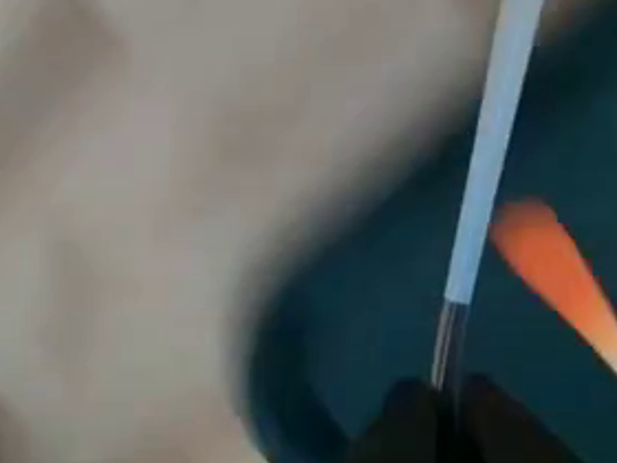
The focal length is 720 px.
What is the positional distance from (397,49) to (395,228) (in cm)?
5.4

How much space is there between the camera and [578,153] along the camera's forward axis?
0.215 metres

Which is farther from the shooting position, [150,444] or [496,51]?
[150,444]

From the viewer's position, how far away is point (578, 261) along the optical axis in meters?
0.224

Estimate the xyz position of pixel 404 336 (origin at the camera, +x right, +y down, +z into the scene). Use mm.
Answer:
(34, 37, 248)

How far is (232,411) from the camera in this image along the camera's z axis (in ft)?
0.892

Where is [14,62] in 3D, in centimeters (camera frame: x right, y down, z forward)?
(-9.6, -5.5, 24.4)

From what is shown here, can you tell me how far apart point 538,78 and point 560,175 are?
3.2 cm

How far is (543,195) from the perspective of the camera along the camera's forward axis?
8.70 inches

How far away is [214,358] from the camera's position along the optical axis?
0.266 meters

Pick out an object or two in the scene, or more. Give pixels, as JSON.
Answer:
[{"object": "spoon", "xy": [496, 98]}]

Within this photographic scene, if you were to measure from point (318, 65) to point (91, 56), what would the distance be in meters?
0.074

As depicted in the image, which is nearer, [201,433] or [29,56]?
[29,56]

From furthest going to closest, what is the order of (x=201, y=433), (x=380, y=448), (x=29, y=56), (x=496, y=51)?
(x=201, y=433)
(x=29, y=56)
(x=496, y=51)
(x=380, y=448)

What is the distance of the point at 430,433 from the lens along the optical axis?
83 millimetres

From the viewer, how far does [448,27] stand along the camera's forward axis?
21.2cm

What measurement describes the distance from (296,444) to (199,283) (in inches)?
2.70

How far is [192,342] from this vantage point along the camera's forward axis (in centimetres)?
26.6
